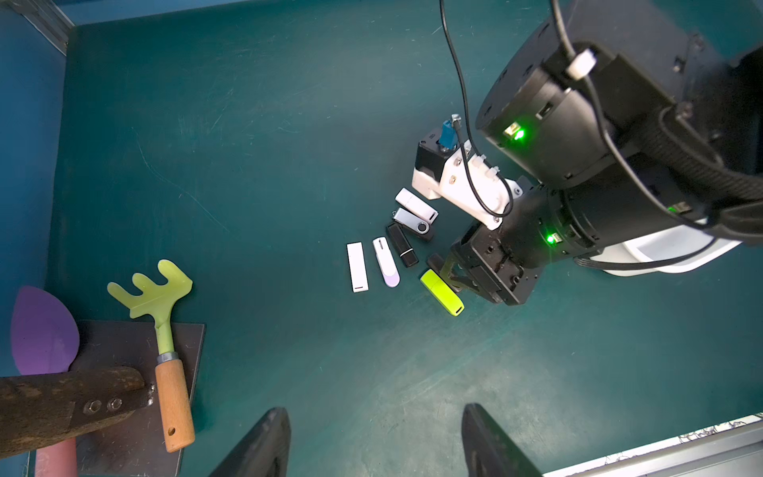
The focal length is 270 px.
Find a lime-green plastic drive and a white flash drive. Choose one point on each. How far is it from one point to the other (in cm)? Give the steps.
Lime-green plastic drive: pixel (433, 282), depth ≈ 31.1 cm
White flash drive: pixel (385, 259), depth ≈ 31.5 cm
Difference across the image ≈ 6.1 cm
Depth difference = 31.5 − 31.1 = 0.4 cm
Total distance = √(difference across the image² + depth difference²) = √(6.1² + 0.4²) = 6.1 cm
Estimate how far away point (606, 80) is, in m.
0.11
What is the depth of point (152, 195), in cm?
33.8
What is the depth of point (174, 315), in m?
0.30
